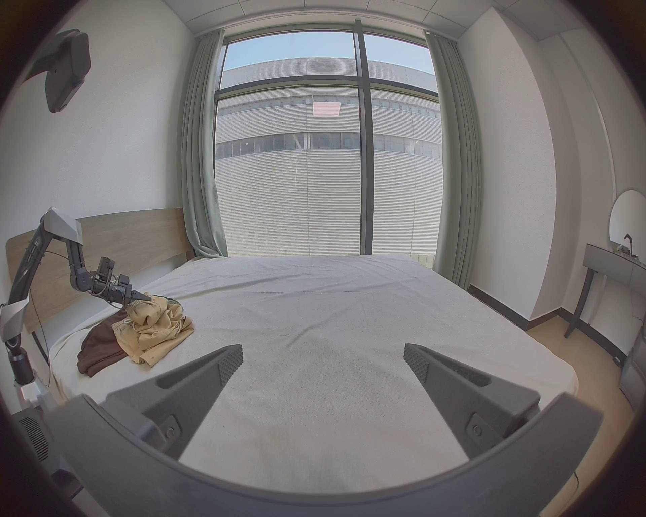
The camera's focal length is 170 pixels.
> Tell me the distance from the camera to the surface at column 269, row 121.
1.28 m
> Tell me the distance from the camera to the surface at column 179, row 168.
1.16 m
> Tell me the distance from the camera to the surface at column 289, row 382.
0.36 m
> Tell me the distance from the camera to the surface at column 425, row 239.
1.48 m
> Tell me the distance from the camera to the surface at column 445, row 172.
1.22 m
